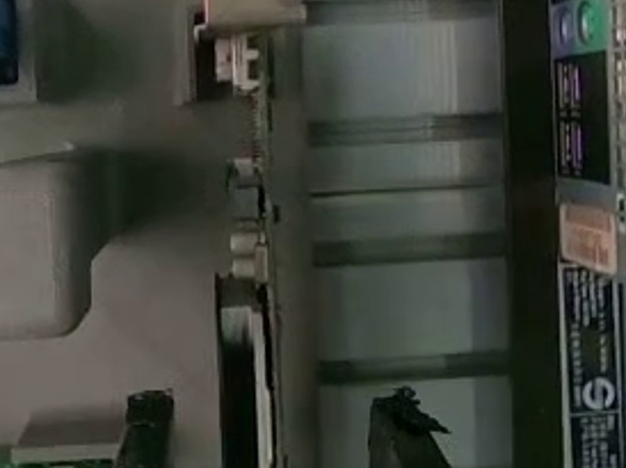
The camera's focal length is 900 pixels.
Now determine: pixel (x=446, y=295) or the gpu at (x=252, y=389), which is farther from the camera? Answer in JSON.
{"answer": "pixel (x=446, y=295)"}

Now determine: pixel (x=419, y=154) or pixel (x=270, y=405), which is farther from the camera? Answer in JSON.
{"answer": "pixel (x=419, y=154)"}

Now determine: pixel (x=30, y=58) or pixel (x=437, y=318), which is farther from the camera? Answer in JSON.
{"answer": "pixel (x=437, y=318)"}

Now determine: pixel (x=570, y=382) or pixel (x=44, y=268), which is farther from the camera? Answer in JSON.
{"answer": "pixel (x=570, y=382)"}

